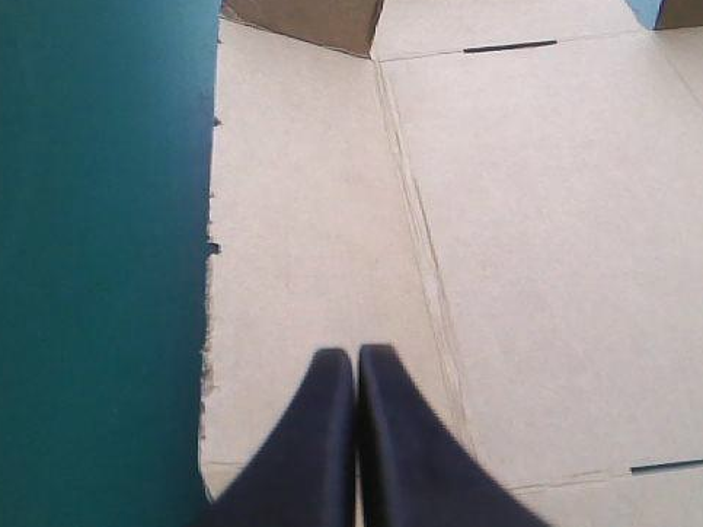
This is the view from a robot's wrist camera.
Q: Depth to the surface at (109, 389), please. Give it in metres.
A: 0.301 m
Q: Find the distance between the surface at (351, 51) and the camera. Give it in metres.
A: 0.456 m
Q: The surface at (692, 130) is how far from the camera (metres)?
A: 0.392 m
